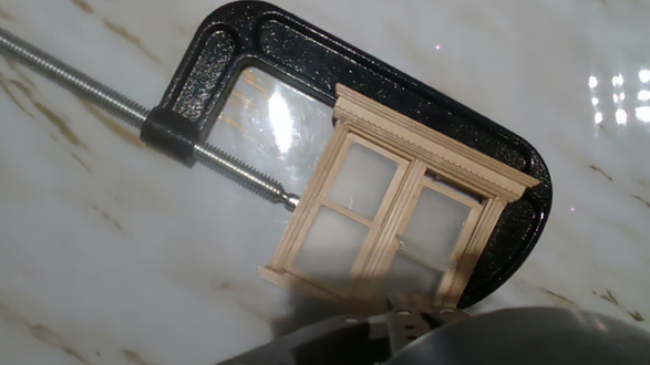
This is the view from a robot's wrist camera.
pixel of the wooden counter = wooden counter not visible
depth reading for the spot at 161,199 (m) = 0.377
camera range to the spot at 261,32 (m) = 0.376
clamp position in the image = 291,43
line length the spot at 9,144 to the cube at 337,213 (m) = no cube in this image
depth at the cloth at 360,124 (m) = no cloth visible
